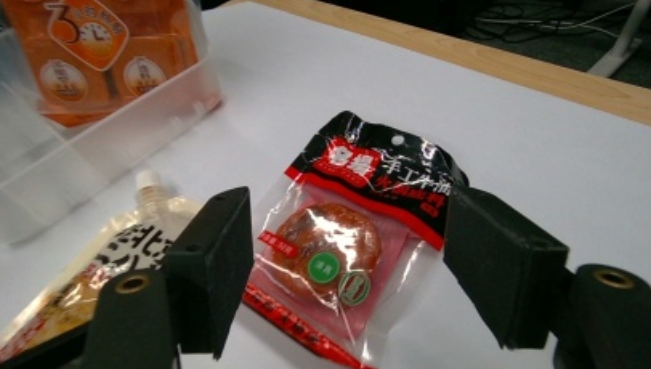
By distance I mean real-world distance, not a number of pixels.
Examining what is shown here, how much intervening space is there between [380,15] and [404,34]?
134.6cm

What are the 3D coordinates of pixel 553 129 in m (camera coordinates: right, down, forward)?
(0.165, -0.040, 0.253)

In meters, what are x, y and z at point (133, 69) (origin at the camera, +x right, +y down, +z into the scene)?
(-0.165, -0.098, 0.295)

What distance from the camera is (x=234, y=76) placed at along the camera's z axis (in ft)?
1.215

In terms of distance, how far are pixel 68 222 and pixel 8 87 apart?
0.478ft

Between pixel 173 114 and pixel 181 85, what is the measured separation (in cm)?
2.6

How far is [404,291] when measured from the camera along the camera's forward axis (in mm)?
191

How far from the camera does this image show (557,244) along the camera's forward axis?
0.069 meters

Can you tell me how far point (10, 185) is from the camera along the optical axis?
22.4cm

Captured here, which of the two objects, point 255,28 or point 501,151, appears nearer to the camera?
point 501,151

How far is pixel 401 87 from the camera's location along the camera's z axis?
31.0 centimetres

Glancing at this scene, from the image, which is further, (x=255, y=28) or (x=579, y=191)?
(x=255, y=28)

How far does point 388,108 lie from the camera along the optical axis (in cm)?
29.5

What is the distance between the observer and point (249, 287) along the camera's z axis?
19.1 centimetres

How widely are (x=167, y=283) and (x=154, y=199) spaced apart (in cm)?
19.6

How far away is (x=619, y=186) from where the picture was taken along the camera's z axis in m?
0.214

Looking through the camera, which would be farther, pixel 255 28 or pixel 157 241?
pixel 255 28

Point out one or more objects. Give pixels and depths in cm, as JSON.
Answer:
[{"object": "bag", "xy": [101, 48], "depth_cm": 28.4}, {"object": "packet", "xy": [342, 259], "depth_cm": 18.6}]
